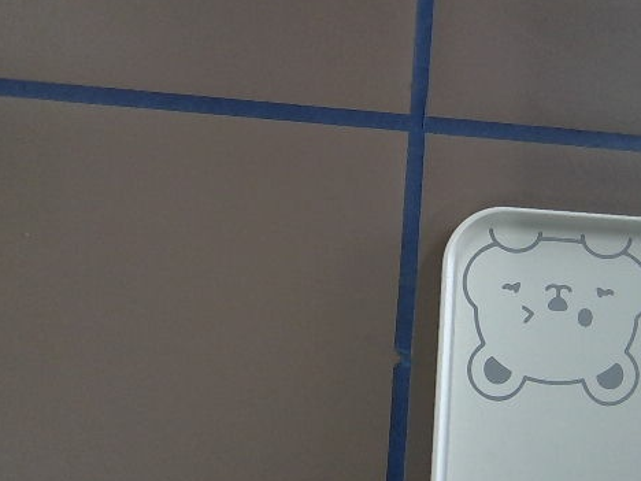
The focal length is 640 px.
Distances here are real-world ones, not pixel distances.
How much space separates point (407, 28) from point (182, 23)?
0.130m

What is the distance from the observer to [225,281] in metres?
0.362

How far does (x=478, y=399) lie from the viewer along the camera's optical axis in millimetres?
361

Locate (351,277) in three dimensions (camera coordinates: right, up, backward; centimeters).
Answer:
(1.8, -2.1, -36.5)

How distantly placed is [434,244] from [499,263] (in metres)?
0.039

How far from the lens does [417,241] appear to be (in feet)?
1.207

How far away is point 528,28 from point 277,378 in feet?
0.832

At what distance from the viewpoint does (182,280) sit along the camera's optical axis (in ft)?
1.185

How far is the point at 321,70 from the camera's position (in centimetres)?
37.2

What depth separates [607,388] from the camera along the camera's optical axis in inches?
14.35

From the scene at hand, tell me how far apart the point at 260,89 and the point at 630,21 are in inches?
8.94

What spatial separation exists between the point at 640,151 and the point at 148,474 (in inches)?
13.45

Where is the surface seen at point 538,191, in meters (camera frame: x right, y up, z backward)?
(0.129, 0.029, -0.373)

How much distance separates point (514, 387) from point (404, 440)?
2.78 inches

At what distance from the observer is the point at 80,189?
14.26 inches

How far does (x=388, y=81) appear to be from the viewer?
1.225ft

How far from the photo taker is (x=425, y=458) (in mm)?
359

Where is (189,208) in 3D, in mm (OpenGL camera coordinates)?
(-74, 18, -364)
